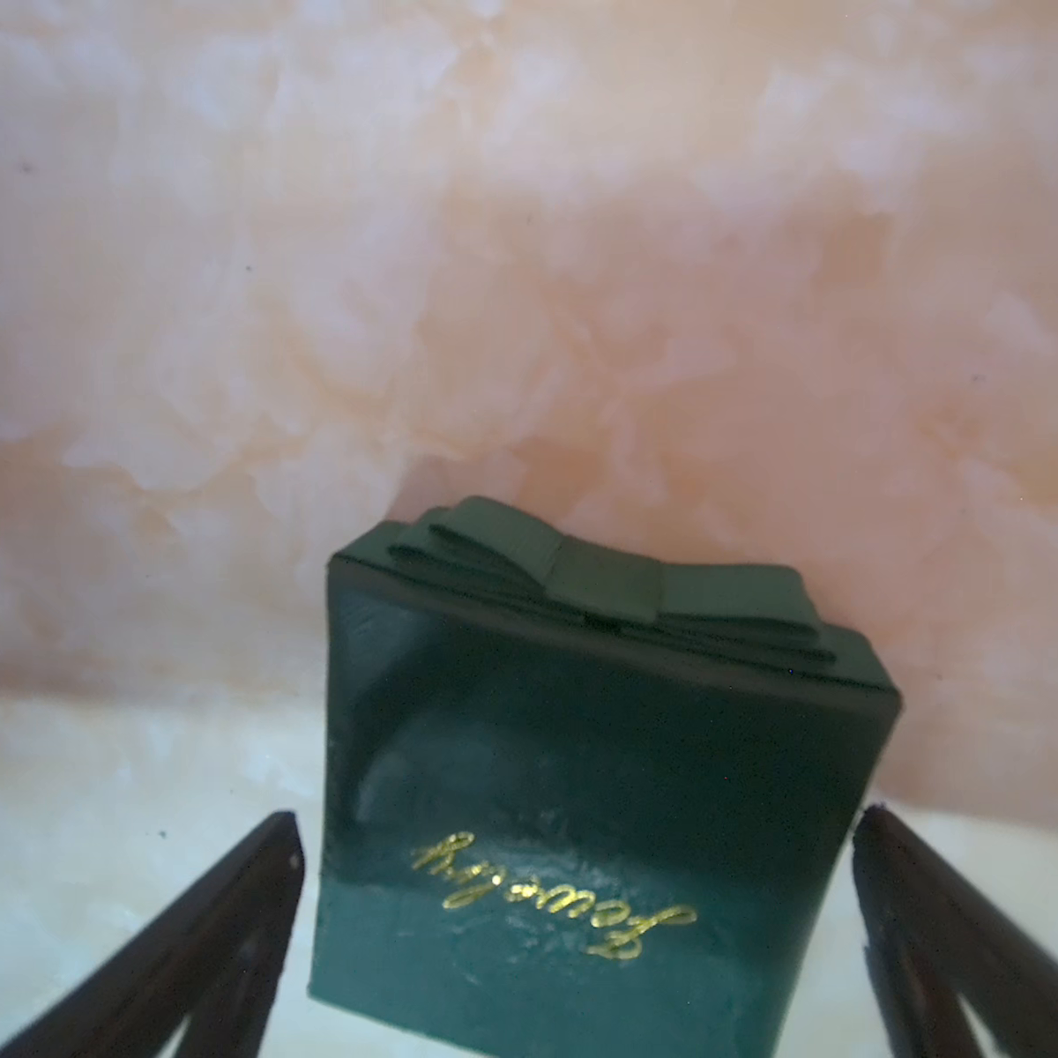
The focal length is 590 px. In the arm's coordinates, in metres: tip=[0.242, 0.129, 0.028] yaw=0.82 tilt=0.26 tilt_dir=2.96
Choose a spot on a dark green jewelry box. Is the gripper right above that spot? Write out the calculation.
Dark green jewelry box: at (642, 897)
Where the gripper would land: (575, 849)
Gap right in the image ≈ 0.011 m
Gap up in the image ≈ 0.003 m
Image right, in the arm's axes = (cos(yaw), sin(yaw)) = (cos(0.82), sin(0.82)) = (0.682, 0.731)
Image up, in the arm's axes = (-sin(yaw), cos(yaw)) = (-0.731, 0.682)
Move = gap right × image right + gap up × image up = 0.011 × (0.682, 0.731) + 0.003 × (-0.731, 0.682) = (0.005, 0.010) m
Target = tip + move = (0.242, 0.129) + (0.005, 0.010) = (0.247, 0.139) m
Distance to move = √(0.005² + 0.010²) = 0.011 m
Lined up (within 0.02 m)? 0.011 < 0.02, so yes
